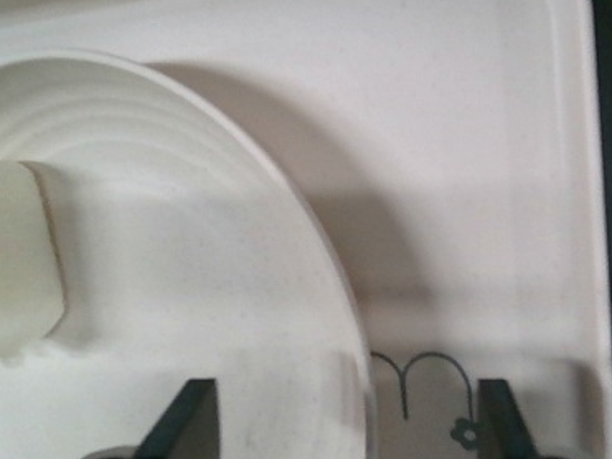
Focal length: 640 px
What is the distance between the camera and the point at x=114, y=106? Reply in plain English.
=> Around 206 millimeters.
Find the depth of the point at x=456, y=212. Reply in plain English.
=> Estimated at 170 millimeters.
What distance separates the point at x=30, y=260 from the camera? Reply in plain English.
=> 210 millimeters, roughly.
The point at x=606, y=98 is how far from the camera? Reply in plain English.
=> Looks like 151 millimeters.
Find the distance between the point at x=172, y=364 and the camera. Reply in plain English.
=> I'd say 216 millimeters.
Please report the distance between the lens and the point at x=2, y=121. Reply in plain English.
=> The camera is 220 millimeters from the point at x=2, y=121.
